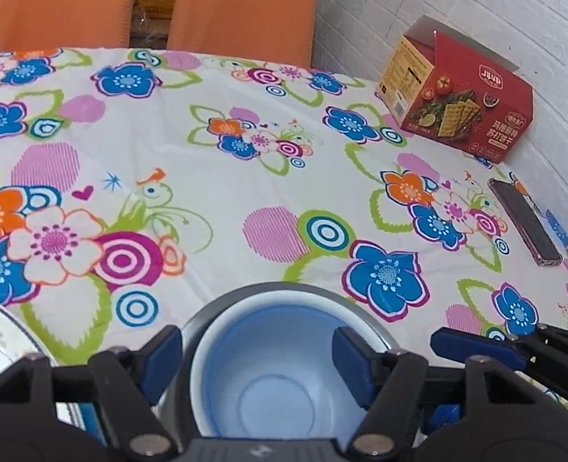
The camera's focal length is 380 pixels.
Tell me the distance between the point at [75, 54] and the point at [231, 266]. I need it in millimeters.
375 mm
What's the range from the camera to the point at [403, 199]? I need it in millimeters.
419 mm
The point at [263, 11] and the point at [548, 144]: which one is nearer to the camera?
The point at [548, 144]
Estimate the distance between the camera and the point at [231, 266]. I need it in millimeters.
282 mm
what is distance of the point at [363, 324] to the camera
I need it in millimeters.
222 mm
Report the depth value at the point at [316, 364]. I need it in millimeters.
232 mm
how far away is the point at [75, 54] from the camera in this shot
I need it in millimeters.
410 mm
Kindly provide the distance between the point at [403, 199] and the point at [363, 324]. I need it in millimeters.
234 mm
